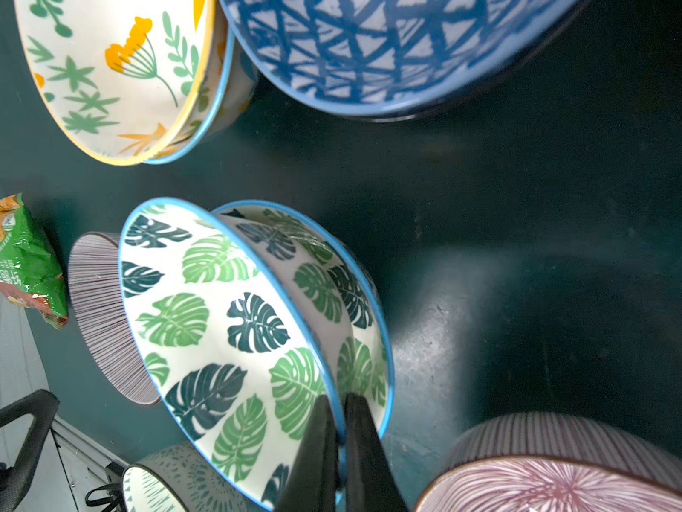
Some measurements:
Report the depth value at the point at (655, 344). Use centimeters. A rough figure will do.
~12cm.
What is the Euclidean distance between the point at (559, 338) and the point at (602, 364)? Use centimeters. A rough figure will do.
~2cm.
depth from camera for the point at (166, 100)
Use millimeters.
~151mm.
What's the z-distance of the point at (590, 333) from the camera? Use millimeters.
~126mm.
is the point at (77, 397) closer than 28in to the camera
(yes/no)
Yes.
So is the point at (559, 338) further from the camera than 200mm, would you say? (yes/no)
No.
